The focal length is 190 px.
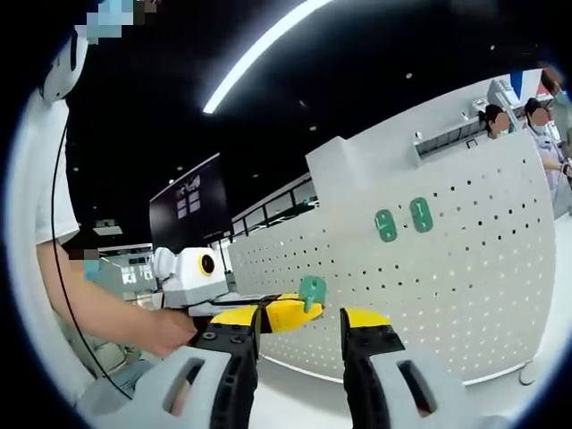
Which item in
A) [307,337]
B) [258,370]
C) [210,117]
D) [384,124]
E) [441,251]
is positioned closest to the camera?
[441,251]

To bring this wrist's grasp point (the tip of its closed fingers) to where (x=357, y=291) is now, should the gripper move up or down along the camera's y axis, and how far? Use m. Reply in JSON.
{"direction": "down", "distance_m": 0.058}

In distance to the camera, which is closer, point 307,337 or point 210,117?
point 307,337

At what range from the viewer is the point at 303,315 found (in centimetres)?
15.5

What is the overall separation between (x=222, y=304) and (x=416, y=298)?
24.7 centimetres

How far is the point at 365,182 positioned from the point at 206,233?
8.182 feet

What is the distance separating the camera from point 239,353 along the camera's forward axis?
6.0 cm

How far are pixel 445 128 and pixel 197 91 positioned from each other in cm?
315.8

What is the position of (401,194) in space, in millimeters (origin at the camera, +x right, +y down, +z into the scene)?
(138, -33, 220)

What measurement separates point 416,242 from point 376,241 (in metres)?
0.057

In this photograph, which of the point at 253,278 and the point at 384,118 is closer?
the point at 253,278

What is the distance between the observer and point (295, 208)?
436.7cm

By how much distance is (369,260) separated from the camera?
0.837 feet

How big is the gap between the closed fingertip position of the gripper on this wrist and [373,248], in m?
0.158

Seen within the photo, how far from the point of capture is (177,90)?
56.34 inches

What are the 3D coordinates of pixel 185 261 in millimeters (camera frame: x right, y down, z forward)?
(-119, 45, 175)

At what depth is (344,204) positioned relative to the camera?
0.911ft

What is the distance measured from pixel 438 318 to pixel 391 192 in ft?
0.638

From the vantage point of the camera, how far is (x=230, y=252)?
1.714 ft

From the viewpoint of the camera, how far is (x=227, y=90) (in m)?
1.376

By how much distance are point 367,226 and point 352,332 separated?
0.197 m

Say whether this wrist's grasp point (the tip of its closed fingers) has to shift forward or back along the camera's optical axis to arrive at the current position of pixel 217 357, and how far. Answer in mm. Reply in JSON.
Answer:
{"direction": "back", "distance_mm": 73}

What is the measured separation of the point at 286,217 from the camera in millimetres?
4625

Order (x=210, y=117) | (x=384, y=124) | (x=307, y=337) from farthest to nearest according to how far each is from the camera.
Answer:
(x=384, y=124), (x=210, y=117), (x=307, y=337)

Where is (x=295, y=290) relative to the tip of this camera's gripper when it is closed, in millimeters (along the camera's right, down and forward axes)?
(-13, 86, 228)

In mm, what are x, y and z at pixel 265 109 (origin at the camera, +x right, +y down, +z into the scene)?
(-401, -1454, 2187)

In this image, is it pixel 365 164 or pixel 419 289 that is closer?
pixel 419 289
